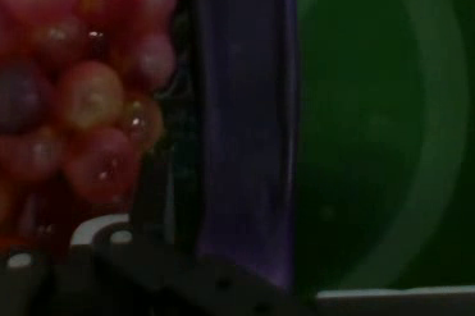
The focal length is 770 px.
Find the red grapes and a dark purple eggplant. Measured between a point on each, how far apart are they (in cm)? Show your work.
Red grapes: at (42, 54), depth: about 21.0 cm
Dark purple eggplant: at (242, 49), depth: about 23.1 cm
Offset in the image plane: about 5.5 cm
Depth offset = 23.1 - 21.0 = 2.1 cm
Straight-line distance = sqrt(offset in the image plane^2 + depth offset^2) = sqrt(5.5^2 + 2.1^2) = 5.9 cm
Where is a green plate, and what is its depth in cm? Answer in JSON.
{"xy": [420, 94], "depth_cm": 25.4}
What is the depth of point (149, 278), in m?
0.124
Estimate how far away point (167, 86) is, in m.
0.248
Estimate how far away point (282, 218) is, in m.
0.220
